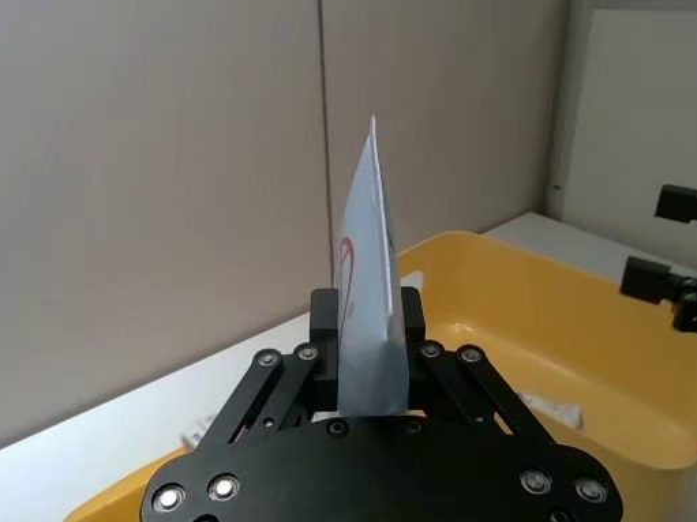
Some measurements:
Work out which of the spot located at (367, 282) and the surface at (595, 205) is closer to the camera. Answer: spot located at (367, 282)
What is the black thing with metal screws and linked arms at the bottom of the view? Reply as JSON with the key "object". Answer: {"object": "robot gripper"}
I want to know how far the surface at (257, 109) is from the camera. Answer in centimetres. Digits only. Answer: 52.9
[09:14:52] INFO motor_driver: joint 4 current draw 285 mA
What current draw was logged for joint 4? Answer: 285 mA
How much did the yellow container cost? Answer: Can't tell from the photo.
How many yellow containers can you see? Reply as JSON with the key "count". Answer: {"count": 1}
